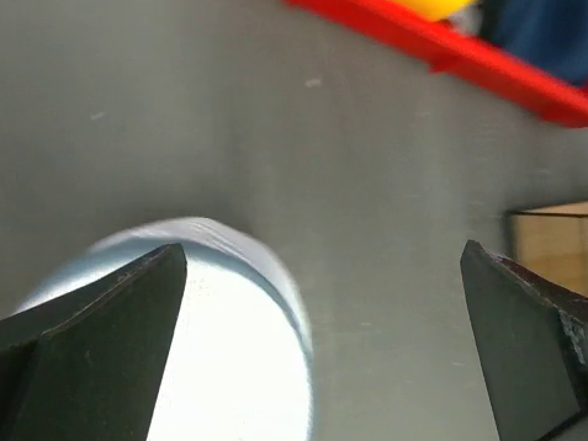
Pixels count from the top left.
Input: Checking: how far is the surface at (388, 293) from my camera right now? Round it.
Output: about 17 inches
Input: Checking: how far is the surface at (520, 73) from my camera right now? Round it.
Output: about 15 inches
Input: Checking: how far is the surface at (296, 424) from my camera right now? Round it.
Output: about 10 inches
